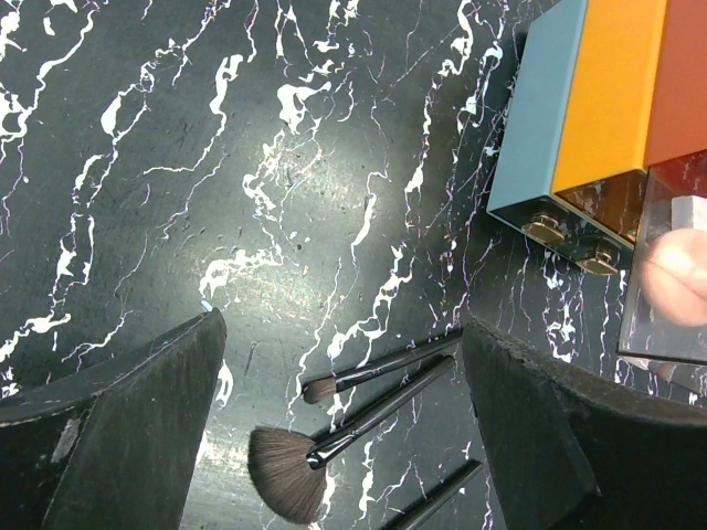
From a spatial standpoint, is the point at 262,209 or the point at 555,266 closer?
the point at 262,209

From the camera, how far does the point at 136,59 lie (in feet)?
0.964

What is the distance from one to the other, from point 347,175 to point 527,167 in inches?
6.36

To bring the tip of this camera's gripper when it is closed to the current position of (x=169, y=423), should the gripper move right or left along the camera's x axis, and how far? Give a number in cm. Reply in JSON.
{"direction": "left", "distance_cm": 4.1}

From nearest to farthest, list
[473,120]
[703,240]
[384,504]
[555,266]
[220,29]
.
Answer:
[703,240]
[220,29]
[384,504]
[473,120]
[555,266]

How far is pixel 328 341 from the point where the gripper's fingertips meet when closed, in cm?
19.1

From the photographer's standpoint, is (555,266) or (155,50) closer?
(155,50)

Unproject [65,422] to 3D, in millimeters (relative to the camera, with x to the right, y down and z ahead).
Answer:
(-44, 24, 67)

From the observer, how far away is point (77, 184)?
27.2 centimetres

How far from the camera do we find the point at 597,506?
0.227 ft

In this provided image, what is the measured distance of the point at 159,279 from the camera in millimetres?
288

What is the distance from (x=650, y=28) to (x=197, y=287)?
38.1 centimetres

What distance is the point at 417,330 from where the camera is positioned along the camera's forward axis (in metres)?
0.372

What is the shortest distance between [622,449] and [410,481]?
0.331 meters

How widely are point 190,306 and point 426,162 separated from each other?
0.783 ft

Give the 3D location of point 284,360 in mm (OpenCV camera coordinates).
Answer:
(-45, 68, 320)

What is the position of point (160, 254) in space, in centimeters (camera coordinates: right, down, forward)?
(-12.4, -0.9, 28.9)

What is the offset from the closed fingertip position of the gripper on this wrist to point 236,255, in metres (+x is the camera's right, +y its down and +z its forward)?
(-0.076, -0.028, 0.162)

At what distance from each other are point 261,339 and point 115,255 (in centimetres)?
11.2

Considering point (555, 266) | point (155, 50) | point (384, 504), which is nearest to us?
point (155, 50)

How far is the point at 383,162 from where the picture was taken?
374 millimetres

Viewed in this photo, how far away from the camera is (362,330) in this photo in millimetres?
350

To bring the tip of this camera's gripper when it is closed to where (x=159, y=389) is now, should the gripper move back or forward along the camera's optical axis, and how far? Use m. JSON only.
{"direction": "back", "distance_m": 0.050}

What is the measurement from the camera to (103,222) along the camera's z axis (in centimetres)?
27.6

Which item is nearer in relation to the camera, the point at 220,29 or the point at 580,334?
the point at 220,29

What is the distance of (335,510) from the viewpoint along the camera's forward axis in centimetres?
32.5

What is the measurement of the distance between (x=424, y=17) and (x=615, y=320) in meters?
0.388
